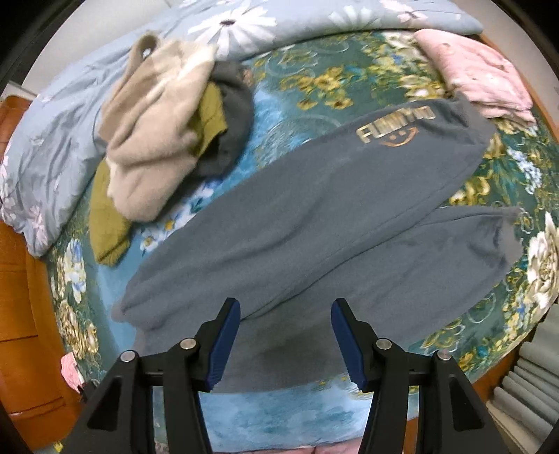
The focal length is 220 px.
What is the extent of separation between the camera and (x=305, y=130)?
1.014 feet

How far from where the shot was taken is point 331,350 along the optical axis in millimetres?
267

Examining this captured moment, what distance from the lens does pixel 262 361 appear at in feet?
0.92

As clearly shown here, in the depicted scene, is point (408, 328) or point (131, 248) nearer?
point (408, 328)

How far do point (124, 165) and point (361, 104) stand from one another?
16.54 inches

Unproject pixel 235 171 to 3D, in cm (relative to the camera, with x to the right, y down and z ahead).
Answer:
(-7.7, -11.1, 32.7)

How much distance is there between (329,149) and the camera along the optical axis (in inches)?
11.70

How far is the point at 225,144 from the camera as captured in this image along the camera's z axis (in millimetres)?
291

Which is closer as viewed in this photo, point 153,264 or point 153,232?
point 153,264

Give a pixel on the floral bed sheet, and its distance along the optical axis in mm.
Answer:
[335,91], 303 mm

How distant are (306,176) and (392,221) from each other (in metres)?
0.14

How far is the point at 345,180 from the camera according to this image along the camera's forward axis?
290 millimetres

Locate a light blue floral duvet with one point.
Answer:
[56,140]

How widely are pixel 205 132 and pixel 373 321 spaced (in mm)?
362

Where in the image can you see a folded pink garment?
[482,73]

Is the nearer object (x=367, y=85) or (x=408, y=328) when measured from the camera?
(x=408, y=328)

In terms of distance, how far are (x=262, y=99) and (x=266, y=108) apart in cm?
2.8

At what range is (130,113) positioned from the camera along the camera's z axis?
250 millimetres

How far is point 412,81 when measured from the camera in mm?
272

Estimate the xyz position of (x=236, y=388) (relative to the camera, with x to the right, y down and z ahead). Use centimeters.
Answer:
(-7.8, 24.2, 28.5)
